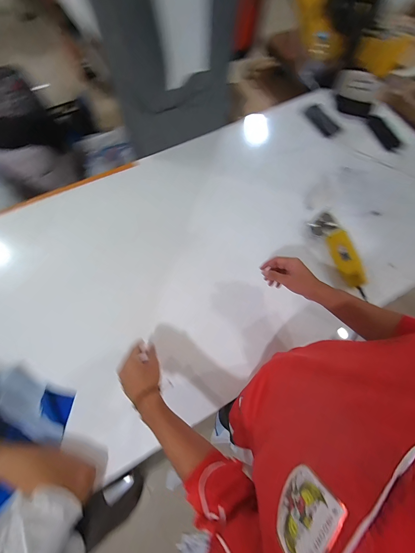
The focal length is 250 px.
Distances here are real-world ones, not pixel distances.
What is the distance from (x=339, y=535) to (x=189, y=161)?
89.9 cm

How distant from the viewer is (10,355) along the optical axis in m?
0.60

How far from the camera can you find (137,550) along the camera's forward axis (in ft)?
3.45

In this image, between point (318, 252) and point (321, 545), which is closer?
point (321, 545)

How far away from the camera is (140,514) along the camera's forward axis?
3.596ft

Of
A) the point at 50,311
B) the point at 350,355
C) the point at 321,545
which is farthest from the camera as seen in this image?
the point at 50,311

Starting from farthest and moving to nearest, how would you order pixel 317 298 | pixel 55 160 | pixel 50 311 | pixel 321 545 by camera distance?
pixel 55 160, pixel 50 311, pixel 317 298, pixel 321 545

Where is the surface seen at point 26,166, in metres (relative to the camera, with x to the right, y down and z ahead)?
(-0.849, -0.515, 1.157)

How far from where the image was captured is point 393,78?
1.06 metres

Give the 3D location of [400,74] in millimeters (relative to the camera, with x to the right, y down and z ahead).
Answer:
(845, -884, 1080)

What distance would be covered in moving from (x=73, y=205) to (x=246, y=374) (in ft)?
2.40

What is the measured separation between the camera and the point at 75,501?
1.569 ft

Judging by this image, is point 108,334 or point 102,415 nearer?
point 102,415

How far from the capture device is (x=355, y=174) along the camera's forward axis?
83.8 centimetres

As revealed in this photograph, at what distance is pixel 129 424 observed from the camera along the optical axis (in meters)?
0.60

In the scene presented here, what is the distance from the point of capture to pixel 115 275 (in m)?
0.78

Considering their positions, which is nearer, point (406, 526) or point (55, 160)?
point (406, 526)

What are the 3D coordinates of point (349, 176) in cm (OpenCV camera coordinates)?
(47.7, -33.5, 82.9)

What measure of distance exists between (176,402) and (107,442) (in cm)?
17.8

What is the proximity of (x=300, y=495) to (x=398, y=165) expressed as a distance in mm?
1036

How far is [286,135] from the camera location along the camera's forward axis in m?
0.89

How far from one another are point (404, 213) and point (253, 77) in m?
1.08

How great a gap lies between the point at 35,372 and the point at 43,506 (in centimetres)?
26.7
